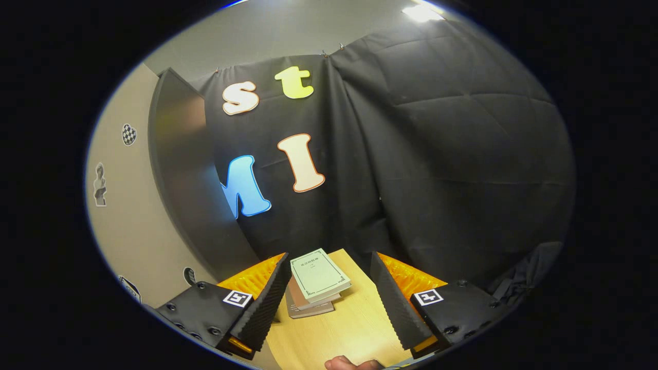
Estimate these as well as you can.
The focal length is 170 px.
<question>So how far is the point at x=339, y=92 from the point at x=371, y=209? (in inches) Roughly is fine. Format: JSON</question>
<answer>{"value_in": 30}</answer>
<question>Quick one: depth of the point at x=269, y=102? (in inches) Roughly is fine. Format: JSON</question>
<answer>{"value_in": 28}</answer>
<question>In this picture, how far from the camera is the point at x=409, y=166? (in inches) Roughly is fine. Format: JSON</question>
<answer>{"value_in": 25}</answer>
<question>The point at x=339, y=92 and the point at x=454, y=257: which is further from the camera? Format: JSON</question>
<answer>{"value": "point at x=339, y=92"}</answer>
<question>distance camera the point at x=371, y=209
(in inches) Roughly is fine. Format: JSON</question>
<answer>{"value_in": 34}</answer>
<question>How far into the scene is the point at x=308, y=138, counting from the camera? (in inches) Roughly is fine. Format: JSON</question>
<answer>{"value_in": 31}</answer>
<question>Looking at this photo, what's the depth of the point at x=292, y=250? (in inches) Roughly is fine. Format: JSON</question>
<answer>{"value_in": 32}</answer>
